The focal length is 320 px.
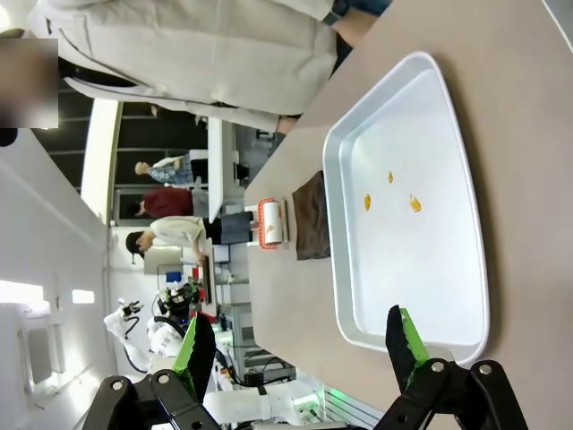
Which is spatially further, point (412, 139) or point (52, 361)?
point (52, 361)

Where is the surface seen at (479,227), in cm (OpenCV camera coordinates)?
(18.4, 0.6, 27.5)

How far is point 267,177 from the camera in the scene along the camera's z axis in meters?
1.003

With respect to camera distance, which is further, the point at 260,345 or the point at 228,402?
the point at 260,345

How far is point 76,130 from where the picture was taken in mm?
4578

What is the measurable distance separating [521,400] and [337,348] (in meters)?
0.390

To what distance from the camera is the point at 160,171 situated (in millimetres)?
4416

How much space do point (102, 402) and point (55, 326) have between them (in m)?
3.673

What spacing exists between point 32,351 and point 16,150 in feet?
5.709

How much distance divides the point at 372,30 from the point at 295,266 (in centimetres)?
54.9

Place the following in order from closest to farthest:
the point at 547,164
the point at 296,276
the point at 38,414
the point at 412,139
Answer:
the point at 547,164
the point at 412,139
the point at 296,276
the point at 38,414

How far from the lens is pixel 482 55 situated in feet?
0.879

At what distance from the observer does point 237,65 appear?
2.065ft

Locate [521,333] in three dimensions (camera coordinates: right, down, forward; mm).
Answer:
(217, 104, 234)

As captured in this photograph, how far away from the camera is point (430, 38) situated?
34.0 cm

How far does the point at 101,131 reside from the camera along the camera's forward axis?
4.857 metres

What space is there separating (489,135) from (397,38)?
221mm

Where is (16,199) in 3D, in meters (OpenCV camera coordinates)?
(-2.272, -0.184, 2.076)

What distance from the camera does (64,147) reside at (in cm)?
444.8

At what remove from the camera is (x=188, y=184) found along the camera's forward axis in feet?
15.238

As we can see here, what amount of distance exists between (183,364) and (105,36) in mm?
660

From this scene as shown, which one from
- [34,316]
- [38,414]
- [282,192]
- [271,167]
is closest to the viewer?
[282,192]

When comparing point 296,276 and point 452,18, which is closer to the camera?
point 452,18
